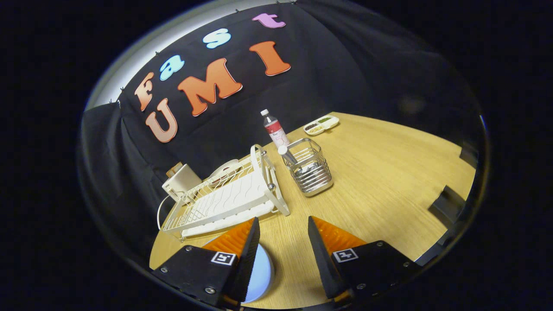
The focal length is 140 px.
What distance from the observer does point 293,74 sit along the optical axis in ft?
2.124

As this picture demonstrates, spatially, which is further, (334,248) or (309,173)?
(309,173)

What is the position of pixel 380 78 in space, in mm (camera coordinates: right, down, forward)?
(578, -547, 520)

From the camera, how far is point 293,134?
28.89 inches

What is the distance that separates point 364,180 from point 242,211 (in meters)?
0.264

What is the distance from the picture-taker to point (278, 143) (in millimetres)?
554

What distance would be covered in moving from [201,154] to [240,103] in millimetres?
440

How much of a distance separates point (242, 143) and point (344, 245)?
2.613 feet

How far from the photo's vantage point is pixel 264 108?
0.724 m

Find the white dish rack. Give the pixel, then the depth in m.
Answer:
(225, 198), 0.450 m

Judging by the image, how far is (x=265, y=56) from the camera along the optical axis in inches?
22.62

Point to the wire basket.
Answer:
(311, 170)

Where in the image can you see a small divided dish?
(321, 125)

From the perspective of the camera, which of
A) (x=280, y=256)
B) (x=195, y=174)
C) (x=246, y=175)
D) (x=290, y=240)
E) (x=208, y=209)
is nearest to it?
(x=280, y=256)

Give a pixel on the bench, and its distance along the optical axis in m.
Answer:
(389, 181), 0.223 m

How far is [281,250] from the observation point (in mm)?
206

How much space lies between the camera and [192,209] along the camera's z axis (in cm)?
47.1

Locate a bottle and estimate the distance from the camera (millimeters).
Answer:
(274,128), 521 millimeters

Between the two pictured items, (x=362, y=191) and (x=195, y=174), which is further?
(x=195, y=174)

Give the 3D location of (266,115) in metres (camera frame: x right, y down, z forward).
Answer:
(-0.055, -0.200, 0.514)

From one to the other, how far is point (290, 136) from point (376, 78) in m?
0.684

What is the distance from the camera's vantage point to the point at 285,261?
0.181 meters
